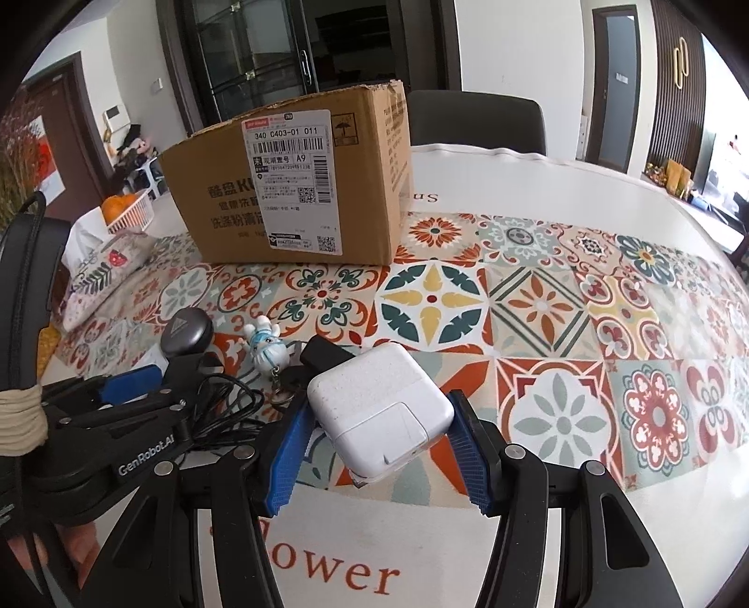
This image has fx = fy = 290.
Query: Does the white charger block have a width larger than 0.96 in?
Result: Yes.
Query: the white charger block or the dark chair nearer to camera
Result: white charger block
